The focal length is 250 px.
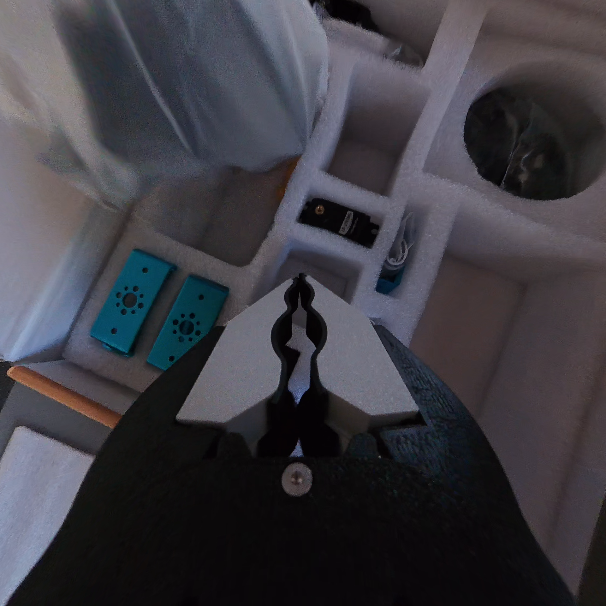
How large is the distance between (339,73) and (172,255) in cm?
15.3

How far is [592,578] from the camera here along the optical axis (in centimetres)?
18.7

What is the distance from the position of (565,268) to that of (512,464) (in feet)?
0.408

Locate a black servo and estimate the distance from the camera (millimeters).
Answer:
(339, 223), 154 millimeters

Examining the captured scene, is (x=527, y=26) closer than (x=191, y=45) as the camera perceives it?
No

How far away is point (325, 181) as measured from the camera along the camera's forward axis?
0.153 meters

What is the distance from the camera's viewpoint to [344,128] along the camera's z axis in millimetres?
204

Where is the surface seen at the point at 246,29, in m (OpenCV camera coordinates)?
(-0.020, -0.096, 0.089)

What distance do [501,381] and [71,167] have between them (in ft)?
0.895

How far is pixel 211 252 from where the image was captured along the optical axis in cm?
16.6

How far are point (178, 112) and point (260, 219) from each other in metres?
0.080

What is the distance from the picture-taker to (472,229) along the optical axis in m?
0.158

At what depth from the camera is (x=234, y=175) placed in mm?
181

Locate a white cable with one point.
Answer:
(398, 259)

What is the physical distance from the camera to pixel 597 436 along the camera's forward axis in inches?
4.82

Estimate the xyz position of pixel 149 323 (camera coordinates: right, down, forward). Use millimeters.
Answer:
(-88, 12, 145)

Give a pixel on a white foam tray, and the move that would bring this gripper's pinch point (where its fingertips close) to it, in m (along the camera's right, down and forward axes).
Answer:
(436, 196), offset (0.078, -0.048, -0.003)

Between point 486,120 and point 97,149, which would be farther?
point 486,120

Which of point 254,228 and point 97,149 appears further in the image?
point 254,228

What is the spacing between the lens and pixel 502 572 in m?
0.039
